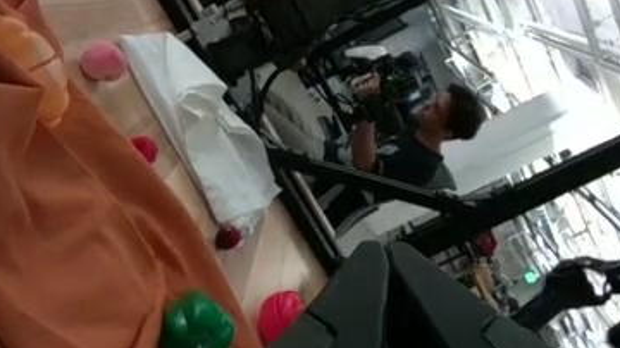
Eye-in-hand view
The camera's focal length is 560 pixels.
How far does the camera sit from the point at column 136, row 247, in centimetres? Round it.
approx. 38 cm
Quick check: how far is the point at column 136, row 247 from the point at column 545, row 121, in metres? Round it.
approx. 4.17 m
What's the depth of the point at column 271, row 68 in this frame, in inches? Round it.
approx. 33 in
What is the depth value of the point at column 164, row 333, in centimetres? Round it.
approx. 35 cm
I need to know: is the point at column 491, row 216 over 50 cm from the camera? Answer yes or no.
yes
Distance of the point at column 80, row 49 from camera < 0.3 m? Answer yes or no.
no
